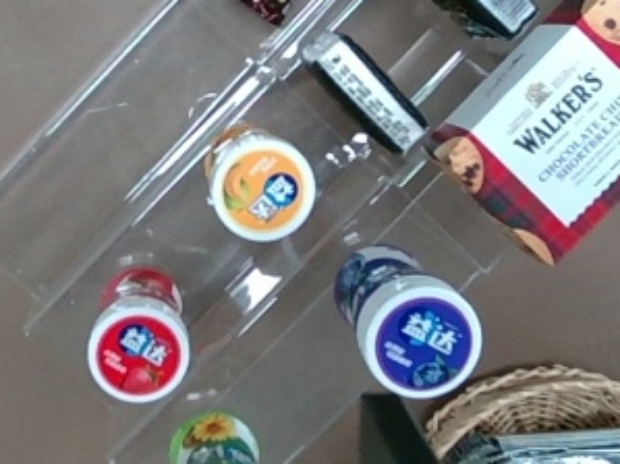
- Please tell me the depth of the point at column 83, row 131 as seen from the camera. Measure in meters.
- About 0.547 m
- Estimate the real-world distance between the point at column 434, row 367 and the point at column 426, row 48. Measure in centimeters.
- About 25.1 cm
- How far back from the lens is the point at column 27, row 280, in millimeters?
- About 563 mm
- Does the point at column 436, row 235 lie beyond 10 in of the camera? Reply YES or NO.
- YES
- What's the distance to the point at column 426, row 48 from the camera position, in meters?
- About 0.569 m
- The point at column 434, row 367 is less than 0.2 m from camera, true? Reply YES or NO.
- NO
